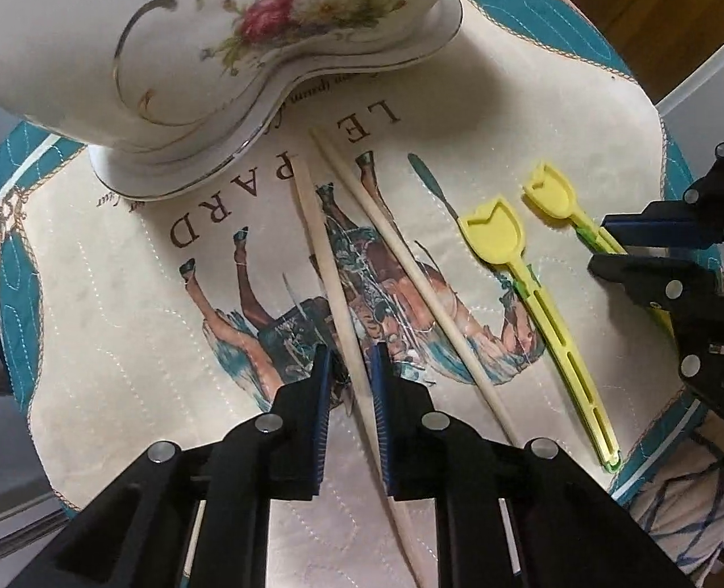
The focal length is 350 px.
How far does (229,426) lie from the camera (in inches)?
4.95

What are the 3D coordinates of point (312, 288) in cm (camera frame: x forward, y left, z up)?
(12.9, 1.8, 0.2)

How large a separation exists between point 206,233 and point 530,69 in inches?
6.94

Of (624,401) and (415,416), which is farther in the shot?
(624,401)

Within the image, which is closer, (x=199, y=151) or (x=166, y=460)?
(x=166, y=460)

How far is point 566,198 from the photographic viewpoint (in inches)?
5.12

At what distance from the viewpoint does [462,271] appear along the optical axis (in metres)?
0.131

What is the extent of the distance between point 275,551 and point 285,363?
0.293ft

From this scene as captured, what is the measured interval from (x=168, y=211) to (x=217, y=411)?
0.087 metres

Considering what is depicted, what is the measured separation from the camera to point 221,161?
0.112m

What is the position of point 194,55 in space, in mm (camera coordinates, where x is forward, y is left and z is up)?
(66, 42, 60)

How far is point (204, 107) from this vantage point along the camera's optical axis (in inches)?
3.56

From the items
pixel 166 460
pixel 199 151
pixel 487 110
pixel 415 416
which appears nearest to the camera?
pixel 166 460

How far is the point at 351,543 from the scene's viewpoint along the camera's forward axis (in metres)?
0.122

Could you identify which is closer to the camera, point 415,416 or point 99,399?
point 415,416

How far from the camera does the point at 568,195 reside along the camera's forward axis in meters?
0.130

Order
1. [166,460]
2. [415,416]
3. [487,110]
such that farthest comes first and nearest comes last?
[487,110]
[415,416]
[166,460]

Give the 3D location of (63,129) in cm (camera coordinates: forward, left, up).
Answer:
(6.4, 8.5, 4.5)

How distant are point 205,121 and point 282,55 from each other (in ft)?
0.125

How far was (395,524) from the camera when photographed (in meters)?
0.123

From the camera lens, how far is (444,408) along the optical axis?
0.410ft

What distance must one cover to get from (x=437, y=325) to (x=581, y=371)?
0.065 metres

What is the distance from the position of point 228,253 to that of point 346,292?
50 millimetres
